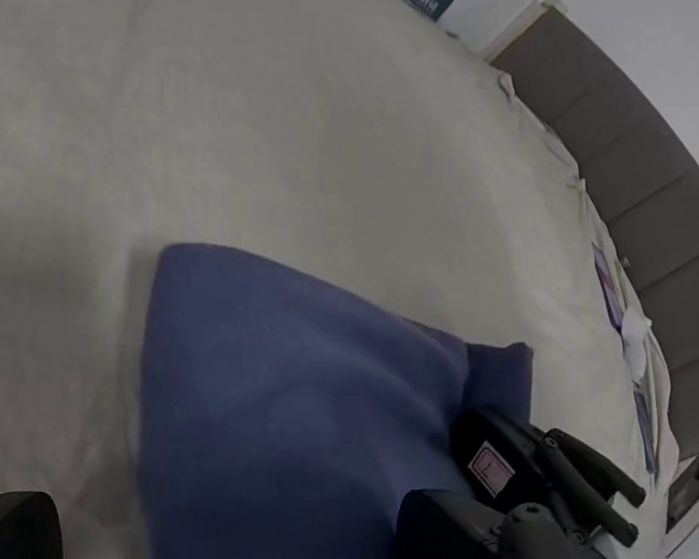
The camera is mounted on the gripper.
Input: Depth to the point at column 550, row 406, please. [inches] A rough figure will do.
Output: 13 inches.
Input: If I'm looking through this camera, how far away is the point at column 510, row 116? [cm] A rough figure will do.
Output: 81 centimetres.
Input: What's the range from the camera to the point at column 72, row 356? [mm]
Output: 105 millimetres.
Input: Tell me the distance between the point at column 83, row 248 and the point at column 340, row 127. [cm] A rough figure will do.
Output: 21 centimetres.
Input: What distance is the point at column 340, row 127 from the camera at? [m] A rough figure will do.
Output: 0.29 metres.
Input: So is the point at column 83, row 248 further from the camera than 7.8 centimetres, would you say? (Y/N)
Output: Y.
